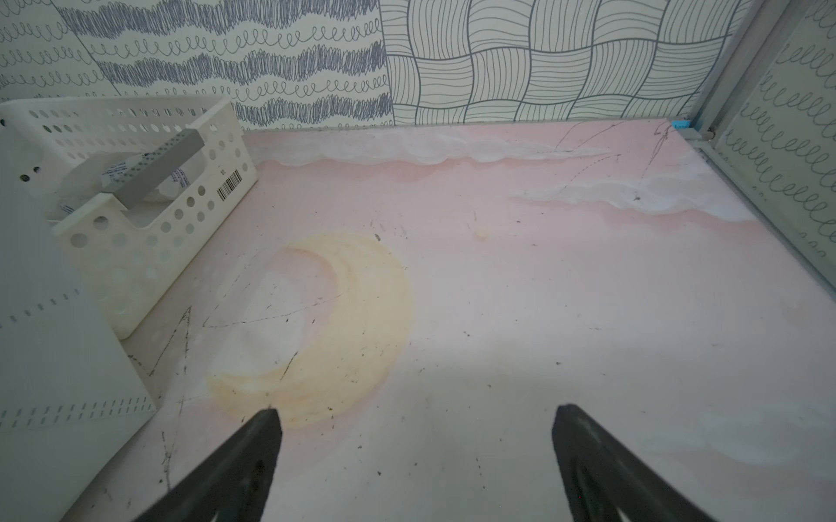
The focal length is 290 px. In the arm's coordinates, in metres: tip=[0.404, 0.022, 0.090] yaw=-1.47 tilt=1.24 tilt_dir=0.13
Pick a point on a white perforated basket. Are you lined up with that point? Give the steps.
White perforated basket: at (129, 259)
Spot straight below the gripper: (425, 473)
Error right in the picture ≈ -0.204 m
Error up in the picture ≈ 0.107 m
Picture right, in the arm's axes = (cos(yaw), sin(yaw)) = (cos(-1.47), sin(-1.47)) = (0.101, -0.995)
Picture up, in the arm's axes = (-sin(yaw), cos(yaw)) = (0.995, 0.101)
Move = error right * picture right + error up * picture up = -0.204 * (0.101, -0.995) + 0.107 * (0.995, 0.101) = (0.086, 0.214) m
Goal = tip + move = (0.404, 0.022) + (0.086, 0.214) = (0.490, 0.236) m
Length of the move = sqrt(0.086^2 + 0.214^2) = 0.231 m
Lined up (within 0.02 m)? 0.231 >= 0.02, so no
